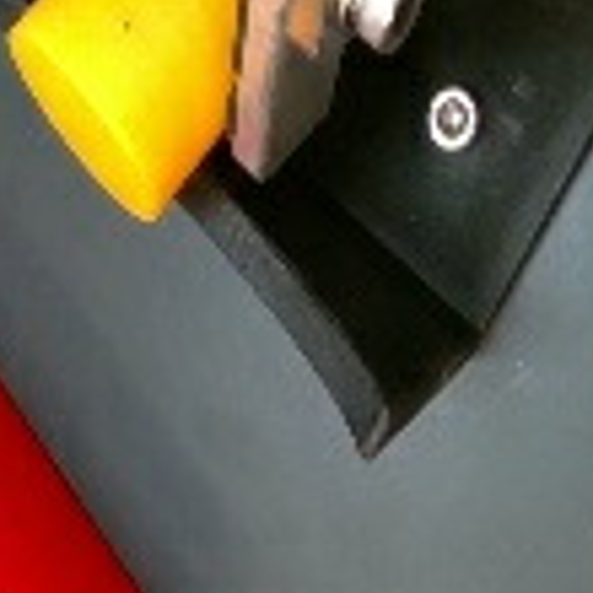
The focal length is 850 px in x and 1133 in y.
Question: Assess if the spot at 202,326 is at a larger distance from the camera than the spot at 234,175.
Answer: Yes

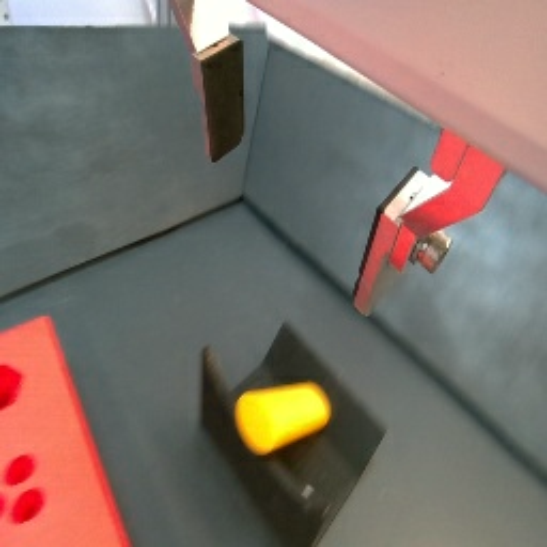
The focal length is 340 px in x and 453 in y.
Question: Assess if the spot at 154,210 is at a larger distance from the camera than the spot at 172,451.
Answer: Yes

